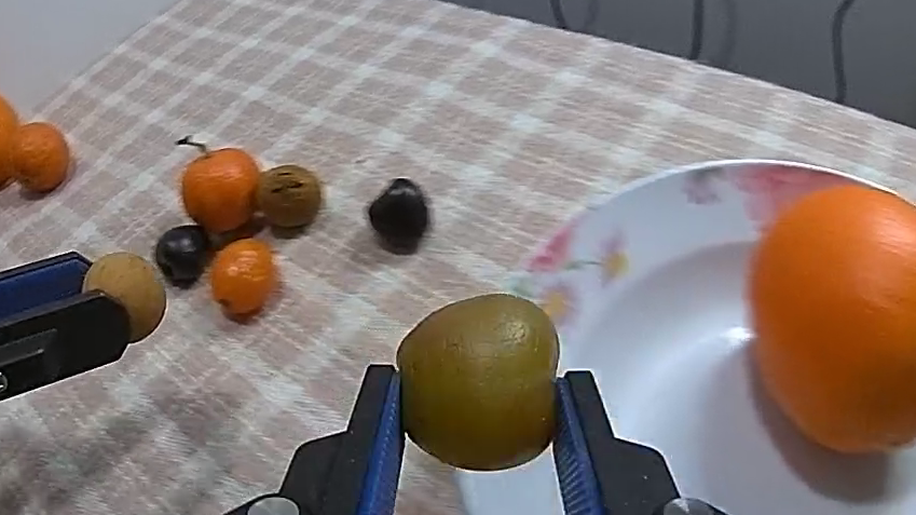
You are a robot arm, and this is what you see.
Find the true width of the greenish-brown fruit seen at [479, 365]. Tell me briefly. Probably around 2.7cm.
quick check: the orange seen at [857, 286] or the greenish-brown fruit seen at [479, 365] closer to cam? Tell me briefly. The greenish-brown fruit, by the look of it.
